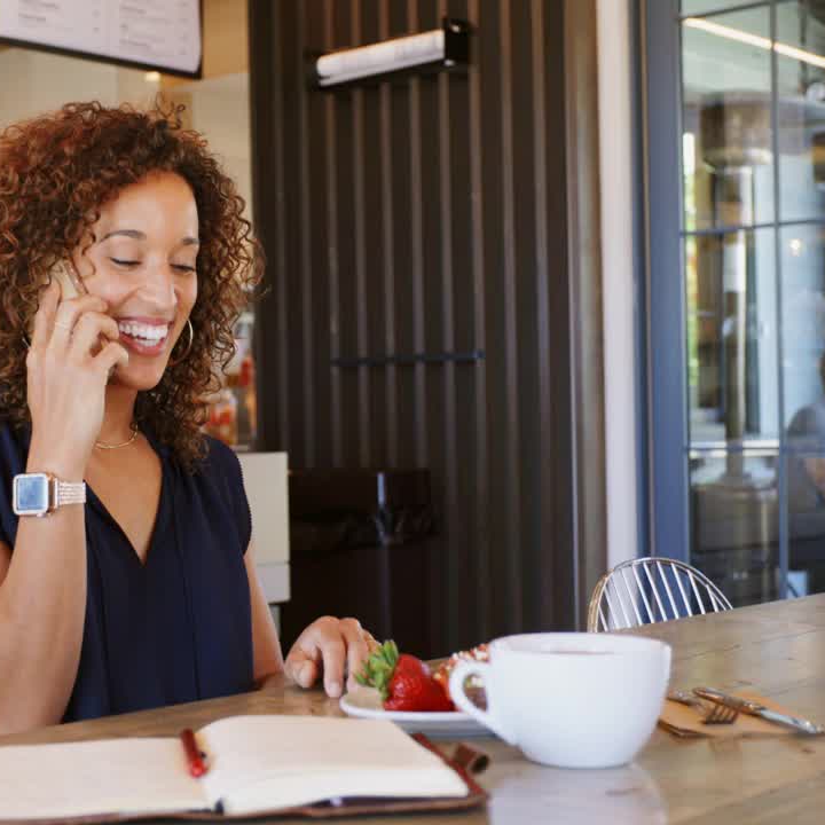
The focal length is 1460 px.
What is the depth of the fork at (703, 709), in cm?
117.3
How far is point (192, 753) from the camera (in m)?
0.943
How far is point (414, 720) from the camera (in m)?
1.146
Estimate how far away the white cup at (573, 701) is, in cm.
97.5
